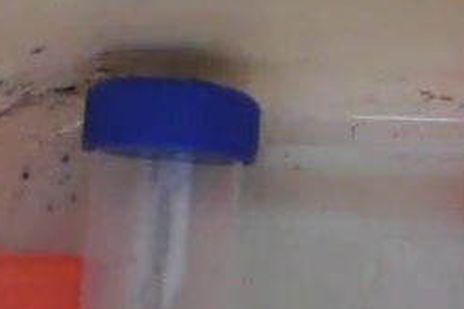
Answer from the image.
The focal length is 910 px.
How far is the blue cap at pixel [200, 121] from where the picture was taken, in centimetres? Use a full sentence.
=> From where the picture was taken, the blue cap at pixel [200, 121] is about 16.6 cm away.
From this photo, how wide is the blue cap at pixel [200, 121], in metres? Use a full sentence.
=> A grasp on the blue cap at pixel [200, 121] requires a jaw opening of about 0.014 m.
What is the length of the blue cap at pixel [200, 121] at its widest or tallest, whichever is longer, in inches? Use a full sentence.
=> In real life, the blue cap at pixel [200, 121] is about 1.3 in long.
